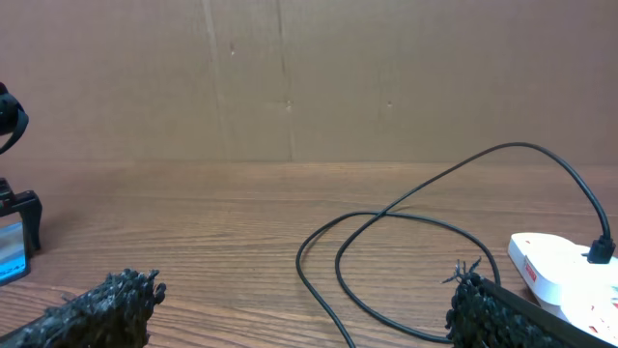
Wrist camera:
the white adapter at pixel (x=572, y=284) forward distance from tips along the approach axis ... 13 cm
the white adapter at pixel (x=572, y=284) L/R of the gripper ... right
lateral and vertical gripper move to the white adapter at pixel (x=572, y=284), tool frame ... 22 cm to the right, then 12 cm down
